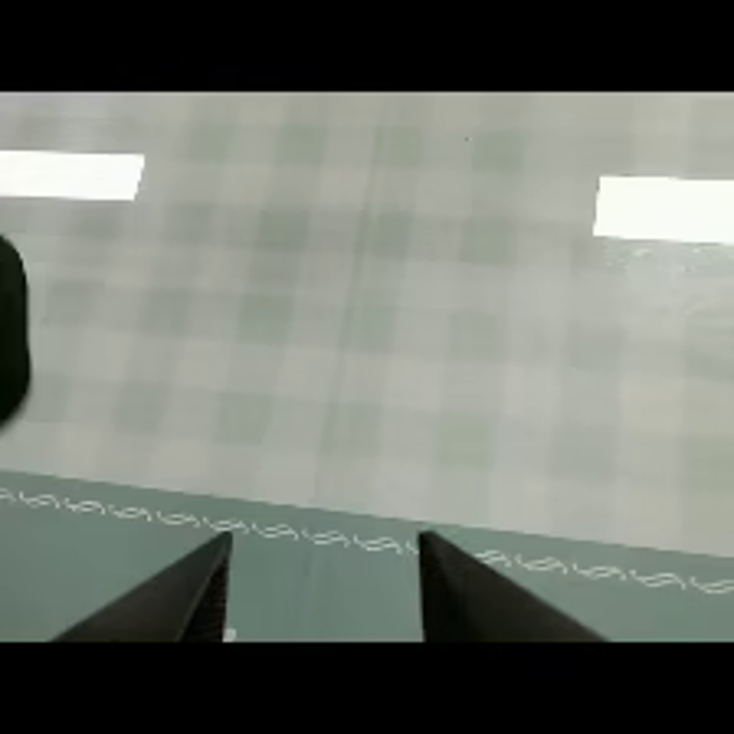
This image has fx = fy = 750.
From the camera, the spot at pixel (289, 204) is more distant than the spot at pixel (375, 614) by 11.1 centimetres.
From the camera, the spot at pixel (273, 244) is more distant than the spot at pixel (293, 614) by 9.4 centimetres.
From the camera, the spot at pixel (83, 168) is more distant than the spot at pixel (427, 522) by 13.9 centimetres.
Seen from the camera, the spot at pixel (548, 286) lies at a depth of 53.9 centimetres.
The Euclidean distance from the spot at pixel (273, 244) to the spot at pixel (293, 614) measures 27.9 centimetres.
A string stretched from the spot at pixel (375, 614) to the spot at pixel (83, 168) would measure 43.7 centimetres.
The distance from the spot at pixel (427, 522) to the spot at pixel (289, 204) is 27.2 centimetres.
